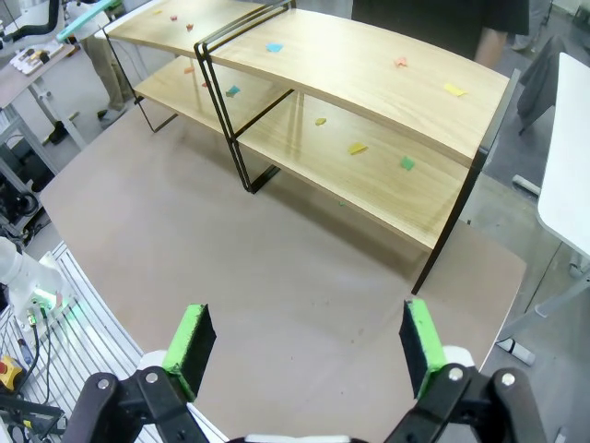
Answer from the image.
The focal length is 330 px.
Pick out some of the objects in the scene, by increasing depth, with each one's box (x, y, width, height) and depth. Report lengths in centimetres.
1. yellow paper piece: [444, 83, 23, 14], 34.3 cm
2. green paper piece: [400, 156, 15, 15], 52.0 cm
3. yellow paper piece: [348, 142, 20, 13], 55.2 cm
4. white table: [41, 107, 483, 334], 59.2 cm
5. white table: [499, 54, 91, 287], 61.7 cm

